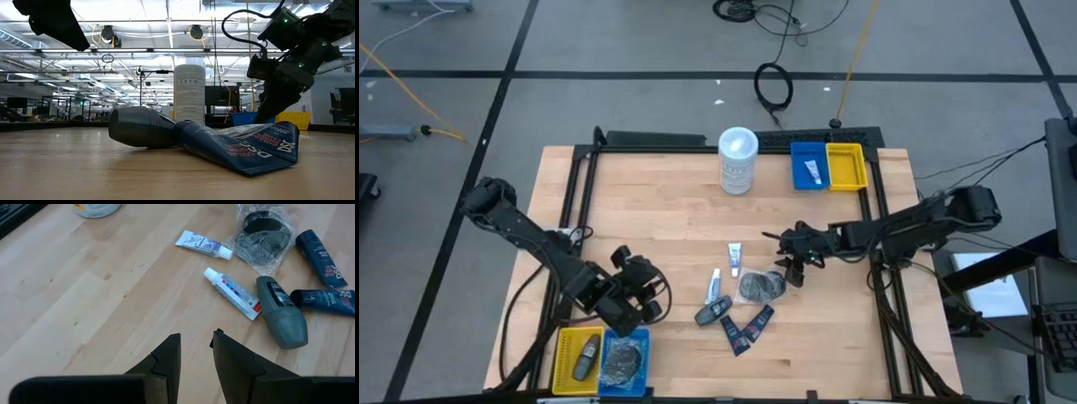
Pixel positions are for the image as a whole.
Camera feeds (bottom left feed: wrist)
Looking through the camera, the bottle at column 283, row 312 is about 210mm away.
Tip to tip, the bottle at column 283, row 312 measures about 104mm.
